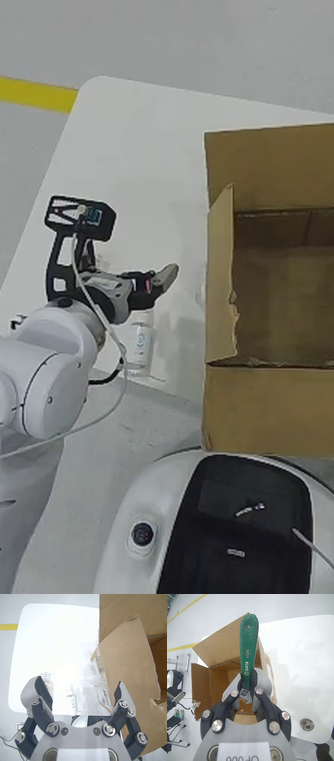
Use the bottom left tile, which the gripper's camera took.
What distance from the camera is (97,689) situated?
373 millimetres

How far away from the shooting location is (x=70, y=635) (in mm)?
396

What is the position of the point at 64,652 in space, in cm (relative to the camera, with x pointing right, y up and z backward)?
(-9.6, 12.9, -38.6)

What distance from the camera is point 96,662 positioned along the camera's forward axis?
29.2 cm

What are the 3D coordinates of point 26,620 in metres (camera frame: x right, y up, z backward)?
(-0.312, 0.310, -0.379)

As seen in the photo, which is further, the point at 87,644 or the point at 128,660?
the point at 87,644

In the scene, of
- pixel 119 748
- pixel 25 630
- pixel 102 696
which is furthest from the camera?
pixel 25 630

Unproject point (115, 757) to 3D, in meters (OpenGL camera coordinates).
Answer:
(0.021, -0.054, -0.046)

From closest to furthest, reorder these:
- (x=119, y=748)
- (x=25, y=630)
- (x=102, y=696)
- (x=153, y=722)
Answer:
(x=119, y=748) < (x=153, y=722) < (x=102, y=696) < (x=25, y=630)

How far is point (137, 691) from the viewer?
0.159 metres

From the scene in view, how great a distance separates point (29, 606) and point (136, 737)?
2.162ft

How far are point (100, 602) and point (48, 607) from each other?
0.390 metres

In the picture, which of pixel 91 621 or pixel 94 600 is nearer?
pixel 91 621

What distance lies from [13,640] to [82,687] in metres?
1.223

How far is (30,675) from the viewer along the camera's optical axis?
1.187ft

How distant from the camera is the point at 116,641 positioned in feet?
0.619

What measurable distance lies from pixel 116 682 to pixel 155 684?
8.4cm

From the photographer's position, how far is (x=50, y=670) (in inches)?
14.70

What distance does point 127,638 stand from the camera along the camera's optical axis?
16.3 cm

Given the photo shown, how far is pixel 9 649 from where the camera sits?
0.930 meters

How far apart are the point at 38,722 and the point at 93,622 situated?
498 mm

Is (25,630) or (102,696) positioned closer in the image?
(102,696)

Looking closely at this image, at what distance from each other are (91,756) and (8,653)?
1.389 metres
